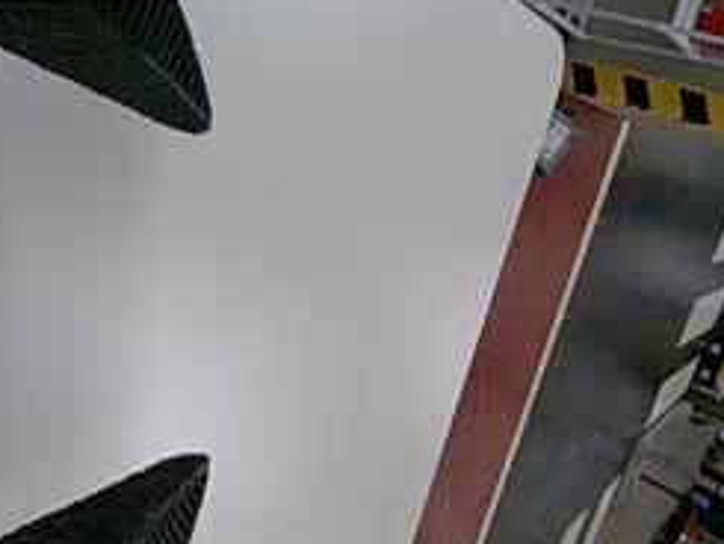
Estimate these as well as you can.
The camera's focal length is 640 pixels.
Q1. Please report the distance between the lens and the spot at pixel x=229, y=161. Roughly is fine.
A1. About 31 cm from the camera.

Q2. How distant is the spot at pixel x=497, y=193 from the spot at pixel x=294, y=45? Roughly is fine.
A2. Close to 23 cm.

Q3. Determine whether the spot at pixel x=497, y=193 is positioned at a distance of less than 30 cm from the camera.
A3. no

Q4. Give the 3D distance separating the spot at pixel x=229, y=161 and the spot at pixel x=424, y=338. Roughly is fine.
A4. Roughly 23 cm in a straight line.

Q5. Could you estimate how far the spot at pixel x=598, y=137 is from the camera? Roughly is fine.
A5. Around 265 cm.

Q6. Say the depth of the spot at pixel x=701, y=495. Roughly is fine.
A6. The spot at pixel x=701, y=495 sits about 797 cm away.

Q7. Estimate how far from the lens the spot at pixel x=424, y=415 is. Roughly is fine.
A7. The depth is 53 cm.

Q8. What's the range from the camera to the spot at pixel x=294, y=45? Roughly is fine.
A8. Roughly 31 cm.

